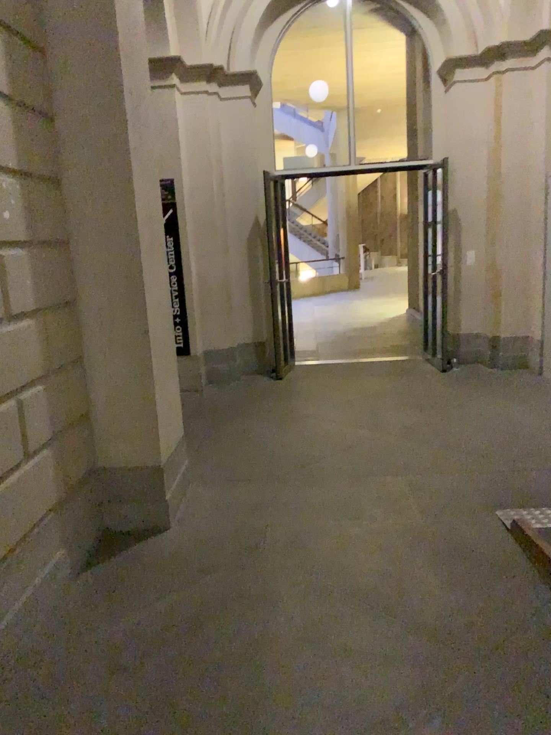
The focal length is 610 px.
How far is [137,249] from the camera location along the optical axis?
9.97 feet

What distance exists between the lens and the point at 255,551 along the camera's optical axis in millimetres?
2893

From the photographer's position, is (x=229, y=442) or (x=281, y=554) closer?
(x=281, y=554)

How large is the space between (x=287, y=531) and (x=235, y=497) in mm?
563

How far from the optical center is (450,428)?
14.7 feet

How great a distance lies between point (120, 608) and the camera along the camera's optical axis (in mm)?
2480

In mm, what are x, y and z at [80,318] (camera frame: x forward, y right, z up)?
(2977, -948, 199)

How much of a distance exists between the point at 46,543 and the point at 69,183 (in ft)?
5.39

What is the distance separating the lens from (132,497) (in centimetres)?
320

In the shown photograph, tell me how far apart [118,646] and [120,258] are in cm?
173

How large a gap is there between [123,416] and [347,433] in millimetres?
1949

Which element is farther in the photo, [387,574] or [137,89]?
[137,89]

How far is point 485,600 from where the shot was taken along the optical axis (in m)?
2.39

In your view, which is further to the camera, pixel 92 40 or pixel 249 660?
pixel 92 40

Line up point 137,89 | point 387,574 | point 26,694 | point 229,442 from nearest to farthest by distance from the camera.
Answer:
point 26,694, point 387,574, point 137,89, point 229,442

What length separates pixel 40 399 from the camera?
252 cm

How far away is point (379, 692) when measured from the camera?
6.40ft

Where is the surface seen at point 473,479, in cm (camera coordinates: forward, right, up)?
(354, 116, -70)

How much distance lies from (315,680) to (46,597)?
1.22 m

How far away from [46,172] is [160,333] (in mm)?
981

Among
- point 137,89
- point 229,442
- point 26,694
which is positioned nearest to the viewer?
point 26,694

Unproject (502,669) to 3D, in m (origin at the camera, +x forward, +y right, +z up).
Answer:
(2.02, 0.76, -1.03)

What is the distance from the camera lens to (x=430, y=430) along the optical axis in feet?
14.6
